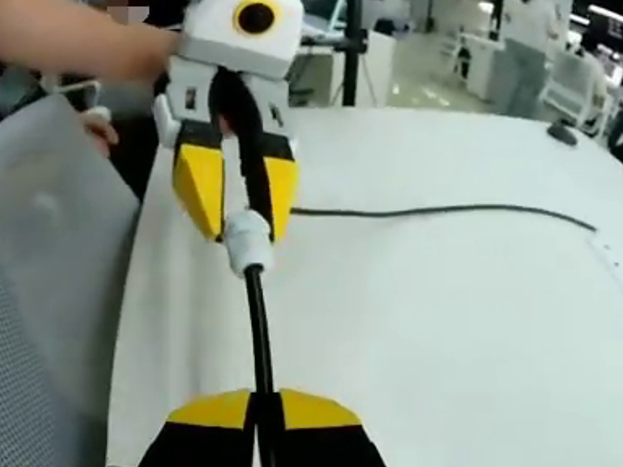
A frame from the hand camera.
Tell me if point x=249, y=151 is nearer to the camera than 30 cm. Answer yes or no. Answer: Yes
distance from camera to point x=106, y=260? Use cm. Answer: About 27.9 cm
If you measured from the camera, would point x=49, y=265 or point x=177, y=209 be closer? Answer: Point x=49, y=265
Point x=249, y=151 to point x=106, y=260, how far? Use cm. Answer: About 19.1 cm
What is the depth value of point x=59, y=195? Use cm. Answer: About 24.3 cm
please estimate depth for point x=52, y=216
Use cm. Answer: About 22.8 cm
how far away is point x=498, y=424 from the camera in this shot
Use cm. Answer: About 19.7 cm
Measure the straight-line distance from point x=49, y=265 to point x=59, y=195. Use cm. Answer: About 7.2 cm
